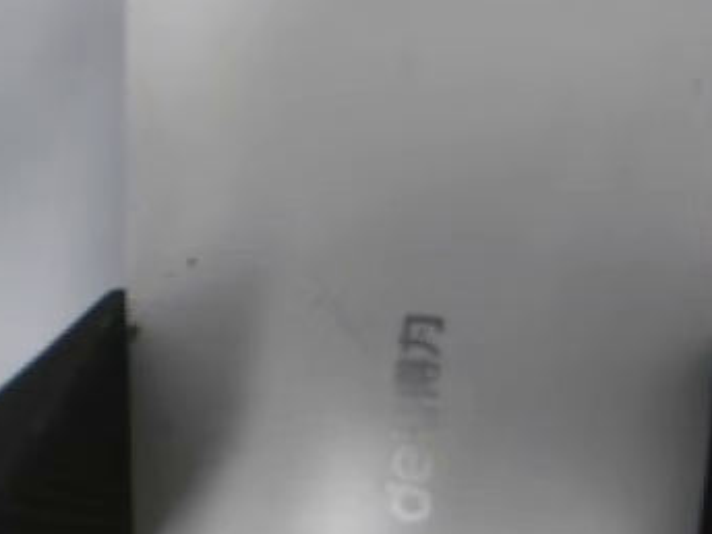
depth gap the spot at (71,319) vs the spot at (259,77) = 0.049 m
depth gap the spot at (23,63) vs the eraser @ (429,139) = 0.037 m
depth to the spot at (181,508) = 0.111 m
